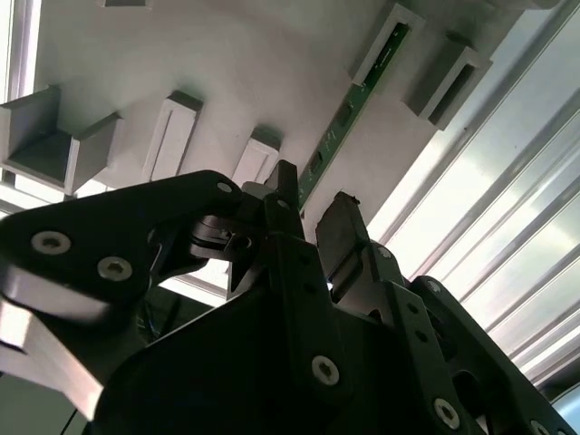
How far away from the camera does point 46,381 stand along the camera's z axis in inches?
2.71

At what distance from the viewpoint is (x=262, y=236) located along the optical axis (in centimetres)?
10.9

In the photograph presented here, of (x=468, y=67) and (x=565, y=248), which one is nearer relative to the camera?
(x=468, y=67)

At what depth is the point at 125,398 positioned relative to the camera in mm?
53

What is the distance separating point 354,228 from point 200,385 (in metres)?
0.088

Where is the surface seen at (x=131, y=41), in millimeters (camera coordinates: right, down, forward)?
(-79, -87, 178)

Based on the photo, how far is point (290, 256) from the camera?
0.091 meters

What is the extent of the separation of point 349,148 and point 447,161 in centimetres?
6.1

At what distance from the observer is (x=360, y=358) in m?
0.080

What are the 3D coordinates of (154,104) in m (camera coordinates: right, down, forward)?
(-0.073, -0.060, 0.194)

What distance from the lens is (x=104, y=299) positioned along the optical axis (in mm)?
62

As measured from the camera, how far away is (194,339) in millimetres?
68

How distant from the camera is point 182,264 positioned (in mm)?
103

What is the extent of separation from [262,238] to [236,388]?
0.167 feet

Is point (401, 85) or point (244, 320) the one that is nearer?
point (244, 320)

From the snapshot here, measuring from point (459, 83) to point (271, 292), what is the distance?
0.451 feet

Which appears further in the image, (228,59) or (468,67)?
(228,59)

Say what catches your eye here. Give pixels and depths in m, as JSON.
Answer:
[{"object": "pale tray", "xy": [227, 72], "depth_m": 0.184}, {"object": "memory stick", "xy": [349, 113], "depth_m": 0.178}]
